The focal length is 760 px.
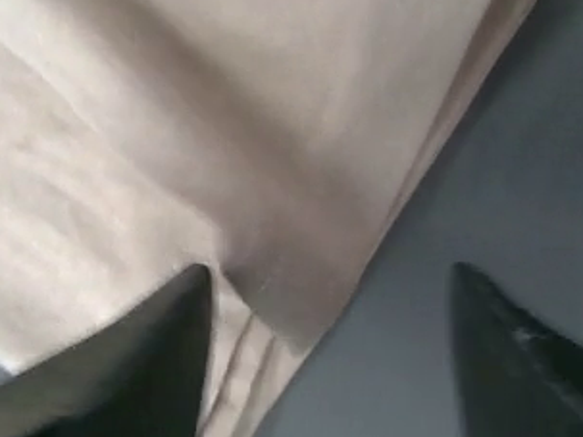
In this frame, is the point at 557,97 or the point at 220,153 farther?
the point at 220,153

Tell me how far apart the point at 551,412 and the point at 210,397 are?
134mm

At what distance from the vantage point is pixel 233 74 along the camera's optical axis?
0.171 metres

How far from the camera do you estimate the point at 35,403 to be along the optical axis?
8.4 cm

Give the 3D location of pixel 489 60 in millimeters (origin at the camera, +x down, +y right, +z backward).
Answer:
(-32, 40, -150)

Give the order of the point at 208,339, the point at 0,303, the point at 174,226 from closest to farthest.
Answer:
1. the point at 208,339
2. the point at 174,226
3. the point at 0,303

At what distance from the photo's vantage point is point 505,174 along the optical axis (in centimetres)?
15.7

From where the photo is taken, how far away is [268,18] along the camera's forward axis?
16.3cm

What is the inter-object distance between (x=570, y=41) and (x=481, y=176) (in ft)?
0.109

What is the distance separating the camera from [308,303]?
183 millimetres

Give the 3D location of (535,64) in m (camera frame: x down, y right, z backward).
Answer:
(-0.031, 0.049, -0.147)

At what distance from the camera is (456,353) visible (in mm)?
133

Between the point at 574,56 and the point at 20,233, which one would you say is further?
the point at 20,233

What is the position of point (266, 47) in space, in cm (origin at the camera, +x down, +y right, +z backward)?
(-3.8, -0.5, -16.5)

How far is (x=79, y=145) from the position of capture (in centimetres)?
19.0

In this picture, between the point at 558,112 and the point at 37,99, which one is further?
the point at 37,99

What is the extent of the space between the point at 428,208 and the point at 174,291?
0.213 ft

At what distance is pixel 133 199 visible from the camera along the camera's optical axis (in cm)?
19.0

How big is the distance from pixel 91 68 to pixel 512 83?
9.8 centimetres

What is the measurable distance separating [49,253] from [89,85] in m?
0.048

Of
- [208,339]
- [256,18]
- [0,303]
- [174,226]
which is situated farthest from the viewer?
[0,303]

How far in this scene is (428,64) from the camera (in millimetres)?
154

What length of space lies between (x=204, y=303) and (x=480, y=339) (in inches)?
1.86
